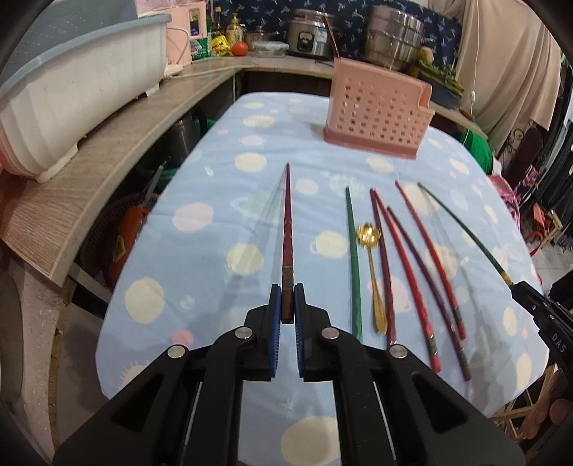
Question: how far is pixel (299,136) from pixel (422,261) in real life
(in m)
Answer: That's roughly 0.274m.

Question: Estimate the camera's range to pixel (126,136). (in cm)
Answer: Somewhere near 22.3cm.

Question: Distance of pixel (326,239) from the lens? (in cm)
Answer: 22.8cm.

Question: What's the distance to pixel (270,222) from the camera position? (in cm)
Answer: It's roughly 23.5cm from the lens.

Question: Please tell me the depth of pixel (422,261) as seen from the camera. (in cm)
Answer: 21.5cm or so.

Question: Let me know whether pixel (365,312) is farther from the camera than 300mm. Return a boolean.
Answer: false

